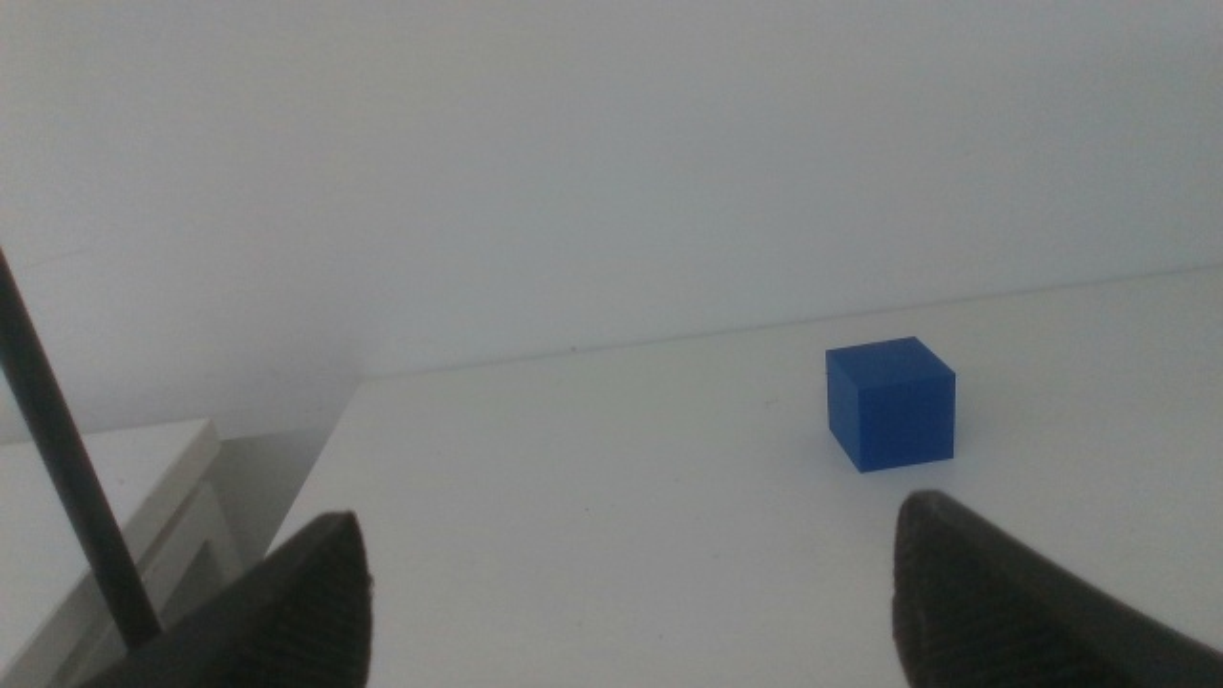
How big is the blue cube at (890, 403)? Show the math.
Physical size: about 6.3 cm
Endpoints: (829, 413), (954, 394)
Apparent size = sqrt((954 - 829)^2 + (413 - 394)^2) = 126 px
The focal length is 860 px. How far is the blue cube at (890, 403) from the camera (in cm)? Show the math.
Depth = focal length * physical size / apparent size = 860 * 6.3 / 126 = 43.0 cm
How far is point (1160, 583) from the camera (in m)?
0.342
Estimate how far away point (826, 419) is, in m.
0.497
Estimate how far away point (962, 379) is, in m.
0.521
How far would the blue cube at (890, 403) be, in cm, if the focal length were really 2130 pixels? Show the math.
Depth = focal length * physical size / apparent size = 2130 * 6.3 / 126 = 106.5 cm
